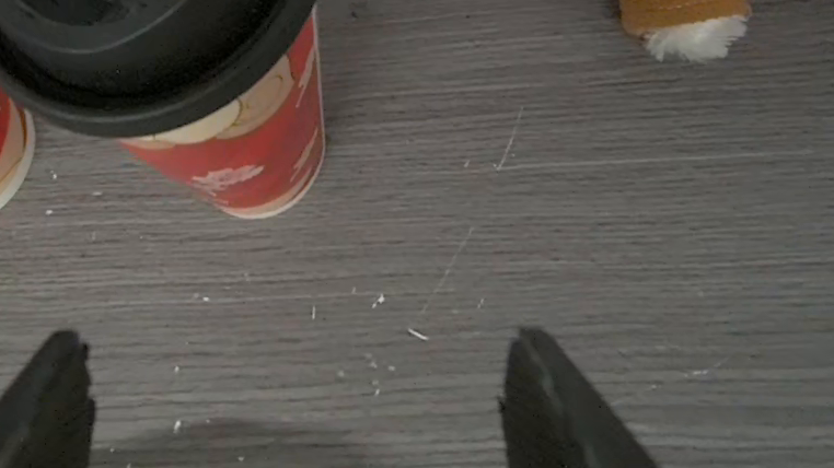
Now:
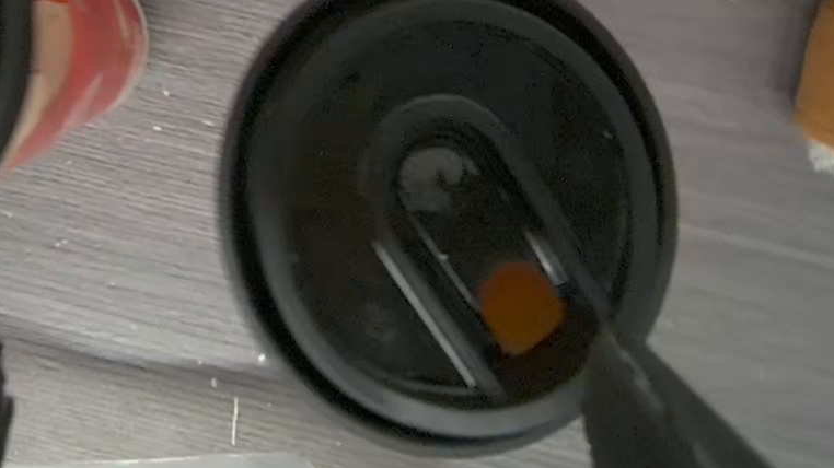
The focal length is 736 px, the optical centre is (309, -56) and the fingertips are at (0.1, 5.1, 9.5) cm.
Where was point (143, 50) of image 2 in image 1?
[28, 136]
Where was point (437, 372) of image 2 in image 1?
[108, 11]
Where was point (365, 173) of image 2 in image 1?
out of view
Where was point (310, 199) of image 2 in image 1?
out of view
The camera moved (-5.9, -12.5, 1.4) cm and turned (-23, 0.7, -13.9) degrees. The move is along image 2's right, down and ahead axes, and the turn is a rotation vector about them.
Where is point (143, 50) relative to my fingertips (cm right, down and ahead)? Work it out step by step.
Same point in image 1: (28, 136)
Lens distortion: small
With the camera's turn undone = (28, 136) rotated by (23, -0.7, 13.9) degrees = (17, -236)
Disparity in y = -236 - 50 = -286 px
Pixels from centre = -236 - (-56) = -180 px
Depth = (focal length * move down - pixels from centre * move ahead) / disparity = (736 * (-12.5) - (-180) * 1.4) / (-286) = (-9200 - (-252)) / (-286) = -8948 / (-286) = 31.3 cm
Right of the camera: about -7.0 cm
Down from the camera: about 4.2 cm
From the fingertips = (right, down, depth) - fingertips = (-7.0, 4.2, 31.3) - (0.1, 5.1, 9.5) = (-7.1, -0.9, 21.8) cm
Between the fingers? no
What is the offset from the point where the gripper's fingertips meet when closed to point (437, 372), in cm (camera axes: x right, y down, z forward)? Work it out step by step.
Same point in image 1: (108, 11)
Lens distortion: small
With the camera's turn undone = (108, 11) rotated by (23, -0.7, 13.9) degrees = (113, -346)
Disparity in y = -346 - 372 = -718 px
Pixels from centre = -346 - (-56) = -290 px
Depth = (focal length * move down - pixels from centre * move ahead) / disparity = (736 * (-12.5) - (-290) * 1.4) / (-718) = (-9200 - (-406)) / (-718) = -8794 / (-718) = 12.2 cm
Right of the camera: about 2.1 cm
Down from the camera: about 6.6 cm
From the fingertips = (right, down, depth) - fingertips = (2.1, 6.6, 12.2) - (0.1, 5.1, 9.5) = (2.0, 1.5, 2.7) cm
Between the fingers? no
